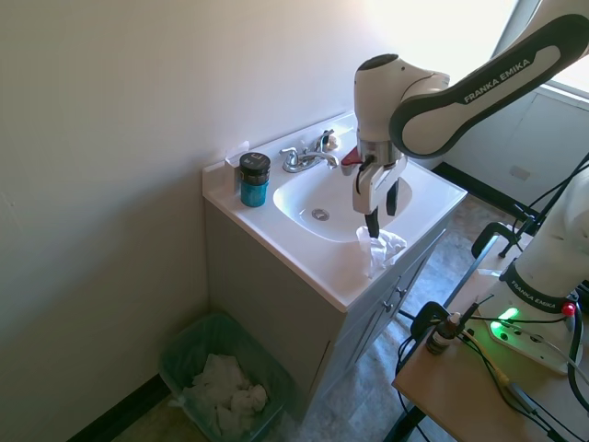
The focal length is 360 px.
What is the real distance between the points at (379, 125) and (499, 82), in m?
0.199
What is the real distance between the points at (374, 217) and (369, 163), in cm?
12.3
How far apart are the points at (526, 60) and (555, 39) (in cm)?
3.4
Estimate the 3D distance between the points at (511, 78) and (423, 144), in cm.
13.1
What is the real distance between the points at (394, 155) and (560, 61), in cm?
27.4
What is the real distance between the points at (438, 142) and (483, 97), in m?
0.079
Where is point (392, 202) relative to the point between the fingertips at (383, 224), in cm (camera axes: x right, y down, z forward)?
2.1, -4.9, 0.1
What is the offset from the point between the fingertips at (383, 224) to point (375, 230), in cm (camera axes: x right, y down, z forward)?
-2.7, 1.3, -4.7
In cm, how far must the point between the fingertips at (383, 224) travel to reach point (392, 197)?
6.2
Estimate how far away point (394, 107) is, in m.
0.615
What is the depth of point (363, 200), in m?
0.672
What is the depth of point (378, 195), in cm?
70.3
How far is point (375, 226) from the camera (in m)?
0.755
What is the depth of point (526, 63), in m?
0.456
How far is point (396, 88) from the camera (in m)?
0.600
